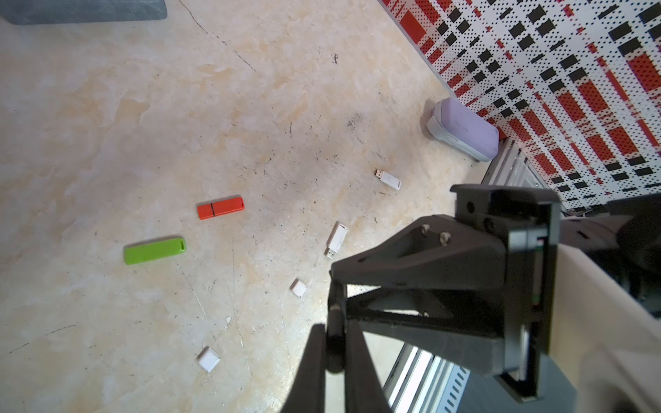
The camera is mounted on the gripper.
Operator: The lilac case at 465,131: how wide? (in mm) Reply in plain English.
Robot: The lilac case at 465,131 is approximately 80 millimetres in width.
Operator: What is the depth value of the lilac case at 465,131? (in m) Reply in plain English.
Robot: The distance between the lens and the lilac case at 465,131 is 0.480 metres.
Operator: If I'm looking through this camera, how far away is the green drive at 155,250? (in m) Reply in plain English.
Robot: The camera is separated from the green drive at 155,250 by 0.272 metres.
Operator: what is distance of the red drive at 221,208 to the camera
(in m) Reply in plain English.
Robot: Along the camera's viewing axis, the red drive at 221,208 is 0.308 metres out.
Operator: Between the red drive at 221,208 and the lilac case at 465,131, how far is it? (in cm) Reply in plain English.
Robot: The 3D distance between the lilac case at 465,131 and the red drive at 221,208 comes to 47.8 centimetres.
